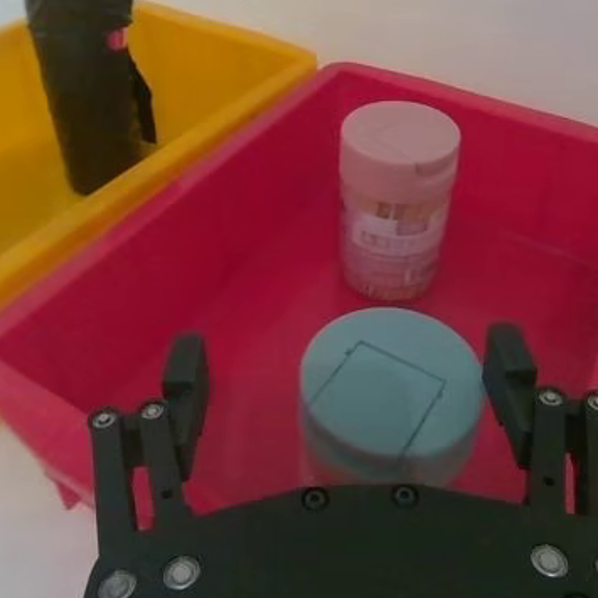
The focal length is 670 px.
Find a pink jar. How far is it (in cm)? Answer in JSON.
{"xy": [396, 204], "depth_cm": 27.1}
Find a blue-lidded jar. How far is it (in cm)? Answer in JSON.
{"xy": [386, 381], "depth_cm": 17.5}
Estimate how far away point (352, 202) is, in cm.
28.2
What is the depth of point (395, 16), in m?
0.42
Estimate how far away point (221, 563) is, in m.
0.10
